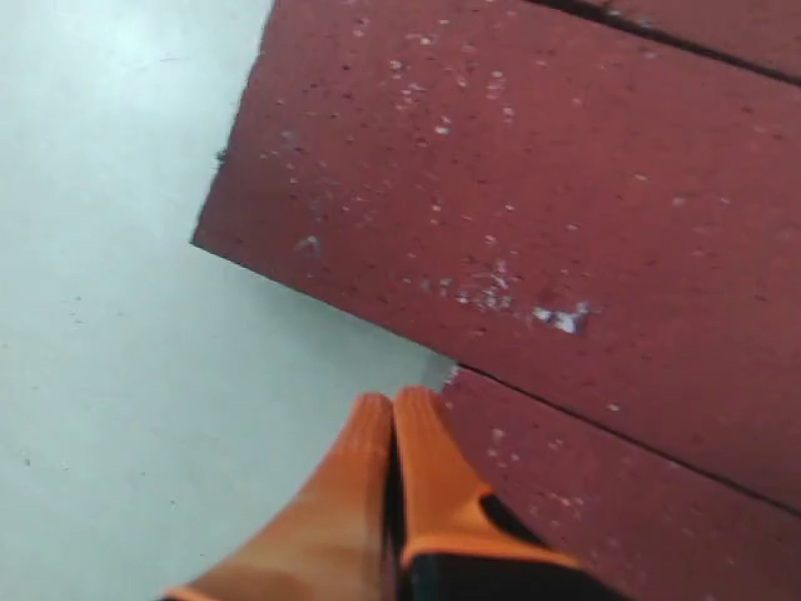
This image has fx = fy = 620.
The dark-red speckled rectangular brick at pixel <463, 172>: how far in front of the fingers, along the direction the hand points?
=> 10.6 centimetres more.
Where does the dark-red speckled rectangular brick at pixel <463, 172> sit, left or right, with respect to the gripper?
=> From what I can see, right.
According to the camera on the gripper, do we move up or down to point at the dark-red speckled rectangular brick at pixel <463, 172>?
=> Up, in the image.
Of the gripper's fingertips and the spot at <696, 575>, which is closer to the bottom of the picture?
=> The spot at <696, 575> is closer to the bottom edge than the gripper's fingertips.
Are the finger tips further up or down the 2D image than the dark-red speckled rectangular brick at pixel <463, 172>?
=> In the 2D image, the finger tips appear further down.
